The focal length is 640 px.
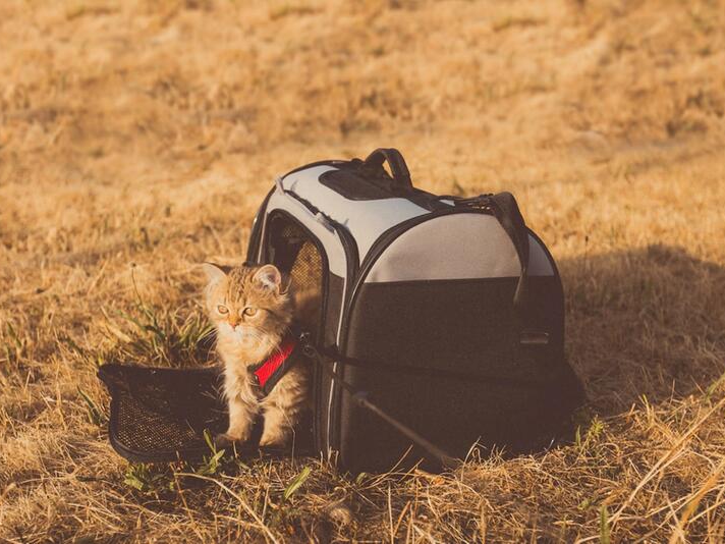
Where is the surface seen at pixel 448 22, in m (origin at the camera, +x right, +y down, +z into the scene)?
(1.52, -4.40, 11.28)

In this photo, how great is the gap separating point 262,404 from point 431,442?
2.23ft

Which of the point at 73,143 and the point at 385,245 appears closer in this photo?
the point at 385,245

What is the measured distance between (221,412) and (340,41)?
872 centimetres

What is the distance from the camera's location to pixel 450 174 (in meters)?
6.36

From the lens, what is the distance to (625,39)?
10.5m

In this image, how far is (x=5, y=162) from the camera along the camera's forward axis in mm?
6857

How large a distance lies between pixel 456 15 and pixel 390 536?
1100cm

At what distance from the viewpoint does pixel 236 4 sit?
1134 centimetres

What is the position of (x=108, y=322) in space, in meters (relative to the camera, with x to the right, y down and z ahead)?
(-1.36, 0.27, 3.35)

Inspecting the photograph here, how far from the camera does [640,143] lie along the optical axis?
7690mm

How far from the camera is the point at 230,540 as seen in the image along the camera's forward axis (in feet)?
6.85

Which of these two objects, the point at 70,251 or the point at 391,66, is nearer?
the point at 70,251

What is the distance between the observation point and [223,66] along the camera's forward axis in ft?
29.7

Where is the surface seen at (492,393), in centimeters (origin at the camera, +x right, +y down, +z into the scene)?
(48, 45, 238)

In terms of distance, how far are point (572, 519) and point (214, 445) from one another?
1342 millimetres

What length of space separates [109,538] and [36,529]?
0.25 metres

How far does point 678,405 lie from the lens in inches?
113

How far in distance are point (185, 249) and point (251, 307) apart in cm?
223

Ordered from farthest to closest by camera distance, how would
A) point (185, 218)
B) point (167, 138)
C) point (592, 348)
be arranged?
point (167, 138)
point (185, 218)
point (592, 348)

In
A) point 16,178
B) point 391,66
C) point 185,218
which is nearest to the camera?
point 185,218

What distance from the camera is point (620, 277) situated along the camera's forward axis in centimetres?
401

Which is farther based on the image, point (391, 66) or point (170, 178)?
point (391, 66)
